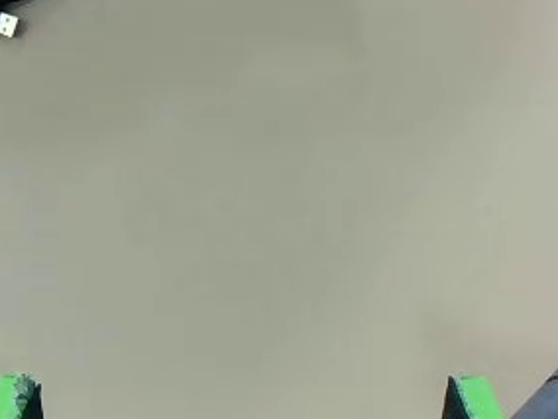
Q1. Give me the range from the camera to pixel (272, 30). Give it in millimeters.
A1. 400 mm

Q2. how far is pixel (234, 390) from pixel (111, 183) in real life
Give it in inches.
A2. 5.3 in

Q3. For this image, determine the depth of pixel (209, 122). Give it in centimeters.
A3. 39.4 cm

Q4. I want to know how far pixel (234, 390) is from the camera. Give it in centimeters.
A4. 37.8 cm

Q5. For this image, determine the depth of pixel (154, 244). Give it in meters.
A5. 0.386 m

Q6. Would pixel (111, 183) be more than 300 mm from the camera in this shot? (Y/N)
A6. Y

